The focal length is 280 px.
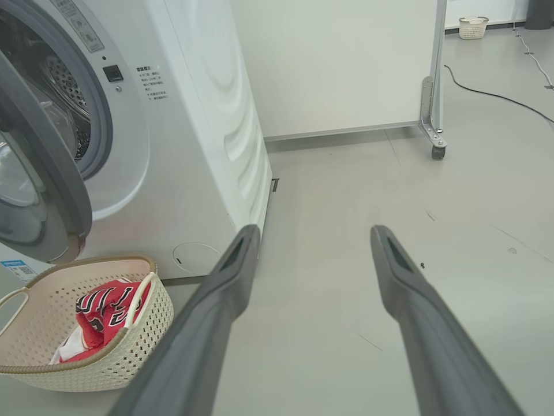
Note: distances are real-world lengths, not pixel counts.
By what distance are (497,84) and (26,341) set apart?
163.4 cm

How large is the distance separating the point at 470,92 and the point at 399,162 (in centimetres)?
62.4

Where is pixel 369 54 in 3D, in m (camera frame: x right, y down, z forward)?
(0.250, -0.419, 0.776)

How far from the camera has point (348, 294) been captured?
50.1 centimetres

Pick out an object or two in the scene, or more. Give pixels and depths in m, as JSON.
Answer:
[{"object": "wheeled white partition", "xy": [338, 69], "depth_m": 0.819}, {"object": "washing machine", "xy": [194, 115], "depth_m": 0.425}, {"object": "door", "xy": [22, 150], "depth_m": 0.291}, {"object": "red clothes", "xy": [107, 305], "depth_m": 0.474}, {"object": "basket", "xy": [148, 330], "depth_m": 0.468}]

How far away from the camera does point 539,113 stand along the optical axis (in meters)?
0.807

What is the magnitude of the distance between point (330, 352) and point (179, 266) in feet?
1.157

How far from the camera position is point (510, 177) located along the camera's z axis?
0.609 m

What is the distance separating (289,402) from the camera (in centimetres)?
38.4

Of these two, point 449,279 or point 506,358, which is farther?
point 449,279

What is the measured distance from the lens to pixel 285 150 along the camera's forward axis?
109.7 centimetres

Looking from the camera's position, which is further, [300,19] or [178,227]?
[300,19]

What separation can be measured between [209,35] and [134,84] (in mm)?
195

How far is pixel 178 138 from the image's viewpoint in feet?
1.431

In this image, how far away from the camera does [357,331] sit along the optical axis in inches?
17.25

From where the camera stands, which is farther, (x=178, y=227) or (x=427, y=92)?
(x=427, y=92)

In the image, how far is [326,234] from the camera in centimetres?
65.1

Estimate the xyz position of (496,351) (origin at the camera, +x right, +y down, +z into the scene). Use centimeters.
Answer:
(30.8, 20.1, 34.7)
